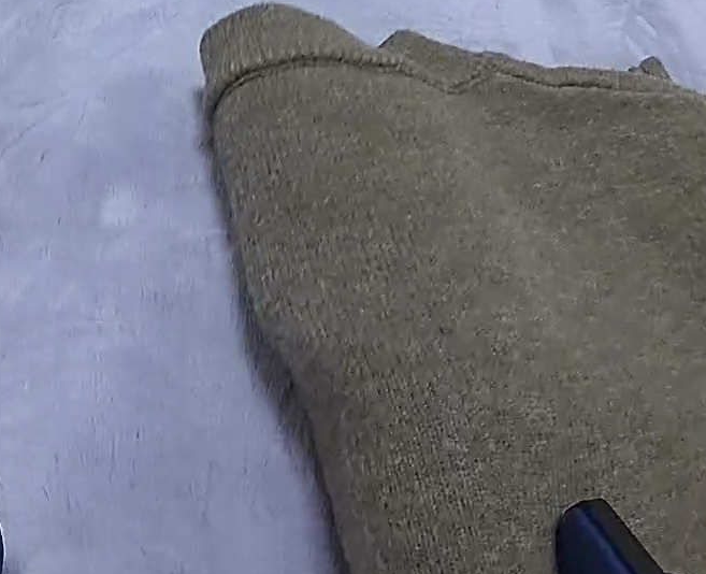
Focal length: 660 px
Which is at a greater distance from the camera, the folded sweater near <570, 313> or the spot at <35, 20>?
spot at <35, 20>

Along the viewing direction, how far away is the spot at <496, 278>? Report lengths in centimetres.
14.4

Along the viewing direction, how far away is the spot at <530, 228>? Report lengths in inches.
6.5

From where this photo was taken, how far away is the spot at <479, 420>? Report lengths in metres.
0.125

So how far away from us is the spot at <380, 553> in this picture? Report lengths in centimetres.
11.6

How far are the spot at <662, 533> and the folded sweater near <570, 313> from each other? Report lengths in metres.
0.054

